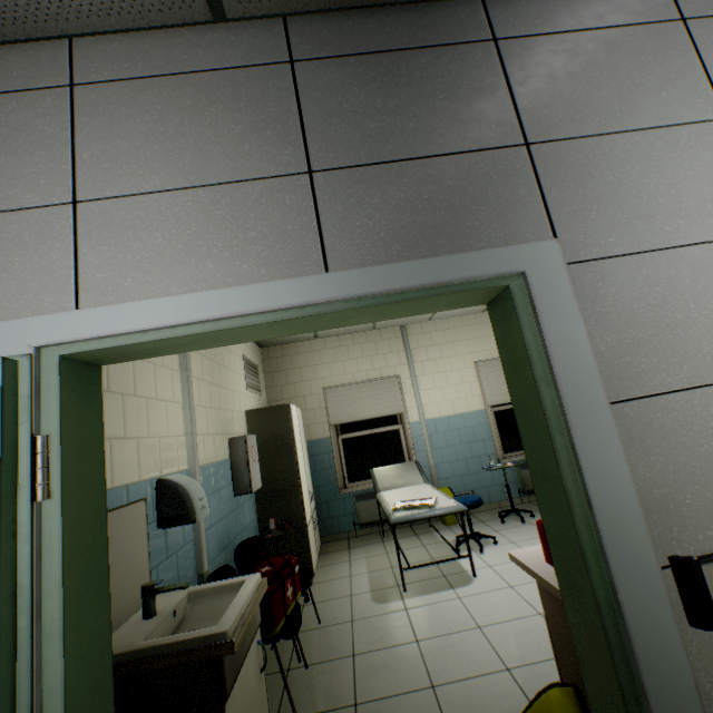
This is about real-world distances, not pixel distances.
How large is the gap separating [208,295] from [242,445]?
2896 mm

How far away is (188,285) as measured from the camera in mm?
1179

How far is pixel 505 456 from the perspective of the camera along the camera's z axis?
6.11m

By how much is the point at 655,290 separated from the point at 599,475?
68cm

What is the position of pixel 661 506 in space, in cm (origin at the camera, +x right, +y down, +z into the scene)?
(93, 46, 109)

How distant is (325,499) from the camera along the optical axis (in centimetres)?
577

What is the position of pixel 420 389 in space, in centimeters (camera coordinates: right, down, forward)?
(111, 57, 618)

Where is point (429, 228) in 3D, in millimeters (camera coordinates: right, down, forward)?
(256, -447, 1249)

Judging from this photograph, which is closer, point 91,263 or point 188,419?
point 91,263

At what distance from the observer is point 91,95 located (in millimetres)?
1312

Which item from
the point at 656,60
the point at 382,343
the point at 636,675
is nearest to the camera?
the point at 636,675

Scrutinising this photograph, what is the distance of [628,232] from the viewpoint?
1273 mm

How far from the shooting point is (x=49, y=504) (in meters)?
1.03

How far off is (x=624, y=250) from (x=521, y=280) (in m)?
0.40

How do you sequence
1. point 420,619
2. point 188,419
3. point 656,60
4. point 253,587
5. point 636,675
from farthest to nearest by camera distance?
point 420,619 → point 188,419 → point 253,587 → point 656,60 → point 636,675

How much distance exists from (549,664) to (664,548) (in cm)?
188

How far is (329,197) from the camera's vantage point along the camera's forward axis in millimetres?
1261

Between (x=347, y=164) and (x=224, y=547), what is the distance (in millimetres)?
3231

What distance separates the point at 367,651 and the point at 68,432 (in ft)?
9.18

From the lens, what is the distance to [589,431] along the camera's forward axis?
1096 millimetres

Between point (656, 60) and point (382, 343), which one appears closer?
point (656, 60)

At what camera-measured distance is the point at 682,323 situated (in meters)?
1.21
